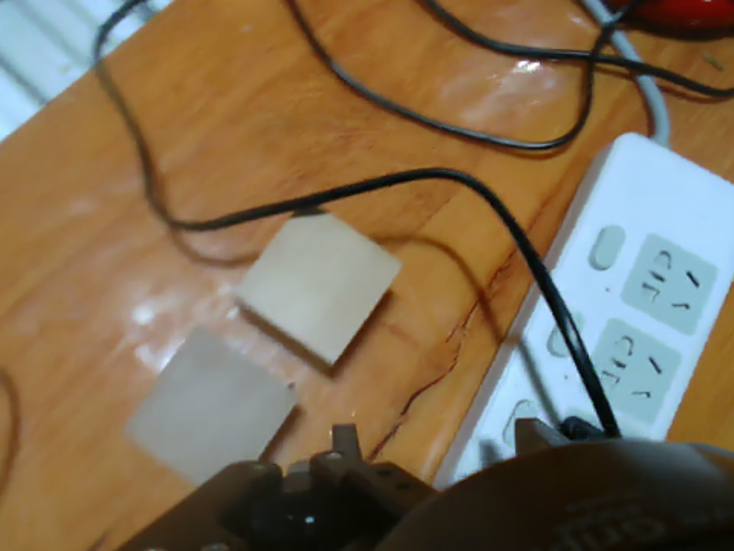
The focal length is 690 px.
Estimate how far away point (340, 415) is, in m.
0.31
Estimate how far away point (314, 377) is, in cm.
31.0
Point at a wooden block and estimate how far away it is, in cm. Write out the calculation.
Position in the image: (217, 406)
Opposite edges: (174, 469), (247, 360)
Size in the image = √((247 - 174)² + (469 - 360)²) = 131 px
Actual size ≈ 4.7 cm
Distance = focal length × actual size / size in the image = 690 × 4.7 / 131 = 24.8 cm
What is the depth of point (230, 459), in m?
0.25
